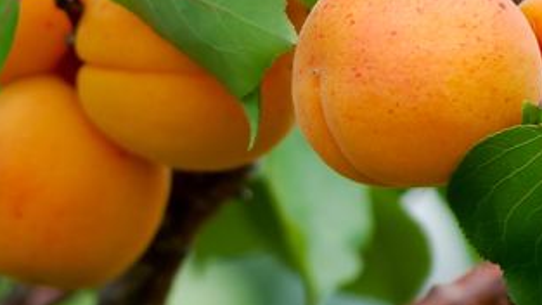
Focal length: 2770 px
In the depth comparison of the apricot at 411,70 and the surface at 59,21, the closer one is the apricot at 411,70.
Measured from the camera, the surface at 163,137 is six hundred eight millimetres away.
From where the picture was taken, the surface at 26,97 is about six hundred forty-five millimetres away.
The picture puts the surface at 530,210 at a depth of five hundred twenty millimetres.
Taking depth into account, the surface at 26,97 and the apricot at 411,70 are one hundred fifty-five millimetres apart.
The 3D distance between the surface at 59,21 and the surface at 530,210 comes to one hundred fifty-nine millimetres.
